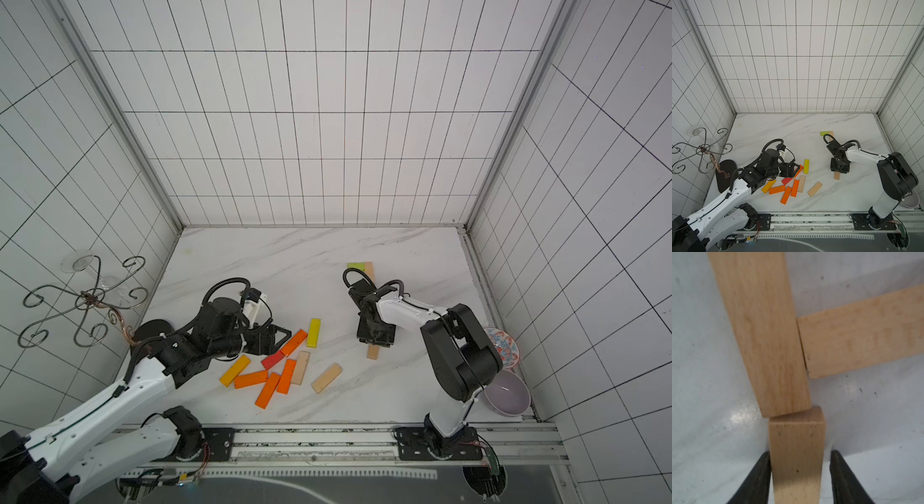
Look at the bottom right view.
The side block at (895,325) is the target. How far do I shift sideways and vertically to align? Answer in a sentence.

In its own frame, the gripper should go toward the side block at (895,325) by 3.7 cm right and 8.0 cm up.

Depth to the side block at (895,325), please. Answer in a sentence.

From the viewpoint of this photo, the side block at (895,325) is 5.5 cm away.

